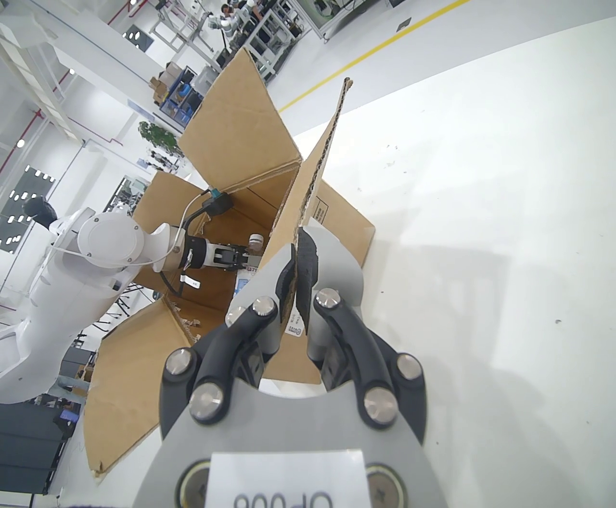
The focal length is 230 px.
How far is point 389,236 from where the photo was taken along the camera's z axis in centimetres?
32.5

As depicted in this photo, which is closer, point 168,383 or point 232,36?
point 168,383

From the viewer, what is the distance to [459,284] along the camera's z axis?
23.6 centimetres

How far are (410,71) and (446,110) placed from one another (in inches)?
61.02

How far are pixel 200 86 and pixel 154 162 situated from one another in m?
2.363

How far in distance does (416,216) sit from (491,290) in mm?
129

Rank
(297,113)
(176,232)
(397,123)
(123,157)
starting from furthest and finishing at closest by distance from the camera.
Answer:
1. (123,157)
2. (297,113)
3. (397,123)
4. (176,232)

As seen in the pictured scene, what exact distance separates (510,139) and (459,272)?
17.4 centimetres

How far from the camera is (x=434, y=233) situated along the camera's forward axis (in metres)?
0.277

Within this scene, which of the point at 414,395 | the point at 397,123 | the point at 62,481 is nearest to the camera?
the point at 414,395

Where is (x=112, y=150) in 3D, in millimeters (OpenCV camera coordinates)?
(-4886, -2583, 5963)

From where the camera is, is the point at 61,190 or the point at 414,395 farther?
the point at 61,190

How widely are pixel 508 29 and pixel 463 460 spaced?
180.0 cm

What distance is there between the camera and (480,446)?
170mm

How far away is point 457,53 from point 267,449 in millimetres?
1873

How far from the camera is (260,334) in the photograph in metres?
0.077

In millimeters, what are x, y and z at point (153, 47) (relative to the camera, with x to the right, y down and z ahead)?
(-3344, -4710, 5103)

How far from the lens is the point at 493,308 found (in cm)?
20.6

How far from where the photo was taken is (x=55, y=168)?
19.192ft

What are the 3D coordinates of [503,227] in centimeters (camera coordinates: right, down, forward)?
(21.3, -2.1, 22.6)

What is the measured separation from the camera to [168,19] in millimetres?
4475

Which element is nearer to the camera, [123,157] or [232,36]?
[232,36]

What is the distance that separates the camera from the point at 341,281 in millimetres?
90
